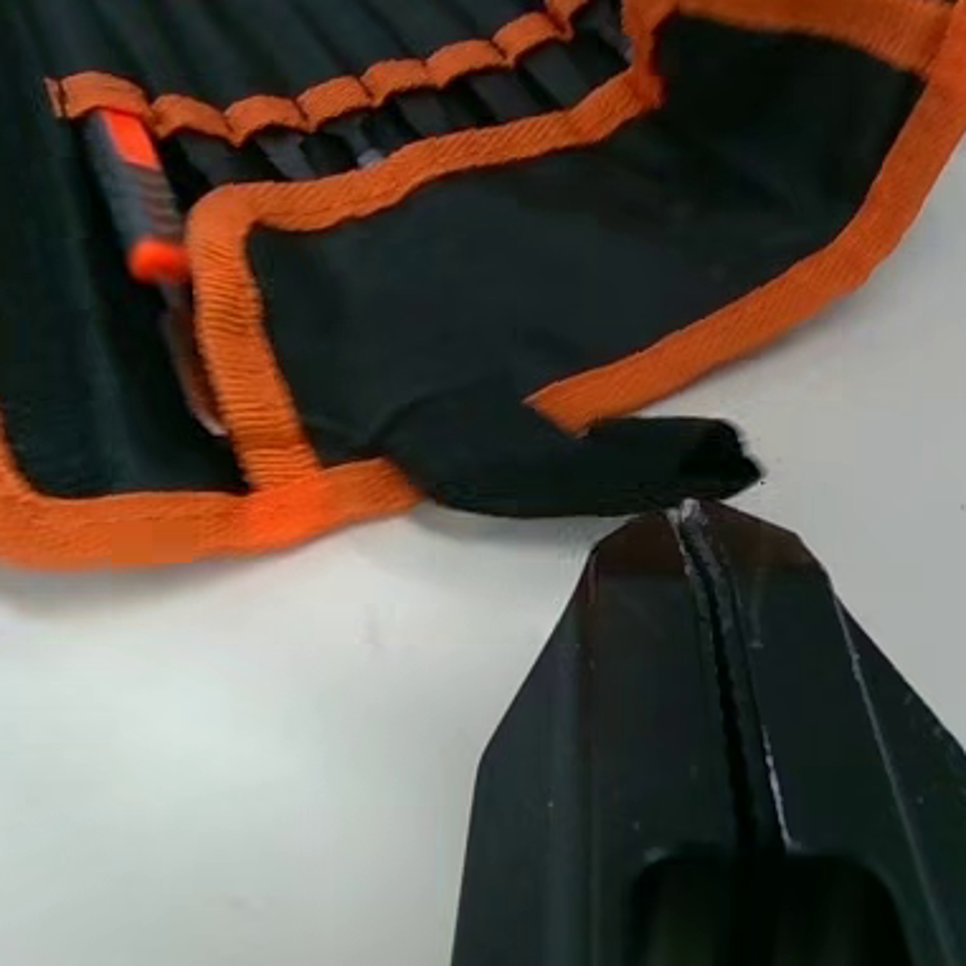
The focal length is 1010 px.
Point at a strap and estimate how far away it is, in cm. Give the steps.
Location: (592, 457)
Edge pixels: (384, 434), (740, 489)
Span in pixels = sqrt((740 - 384)^2 + (489 - 434)^2) = 360 px
Real span: about 5.2 cm
Depth = focal length * real span / span in pixels = 1010 * 5.2 / 360 = 14.6 cm
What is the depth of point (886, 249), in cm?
17.3
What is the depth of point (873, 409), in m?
0.16
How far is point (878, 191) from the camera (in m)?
0.17
